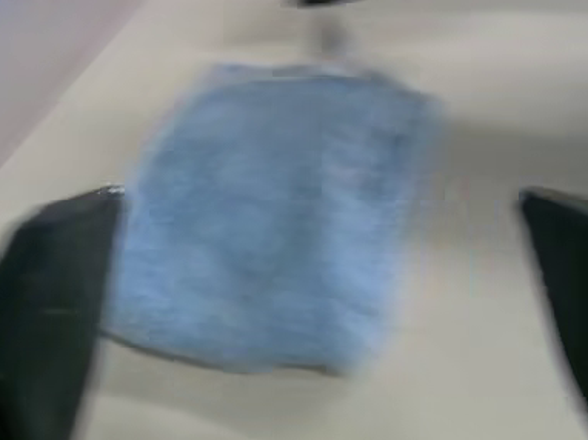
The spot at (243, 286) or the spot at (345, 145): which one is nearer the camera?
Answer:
the spot at (243, 286)
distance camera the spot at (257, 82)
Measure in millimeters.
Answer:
332 millimetres
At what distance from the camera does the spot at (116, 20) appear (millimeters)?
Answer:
415 millimetres
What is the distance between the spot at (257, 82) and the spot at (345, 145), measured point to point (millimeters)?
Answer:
77 millimetres
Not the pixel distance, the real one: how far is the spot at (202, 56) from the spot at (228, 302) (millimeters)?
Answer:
192 millimetres
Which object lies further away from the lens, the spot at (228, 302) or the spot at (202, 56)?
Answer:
the spot at (202, 56)
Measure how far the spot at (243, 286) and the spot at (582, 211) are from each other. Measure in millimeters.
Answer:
160 millimetres
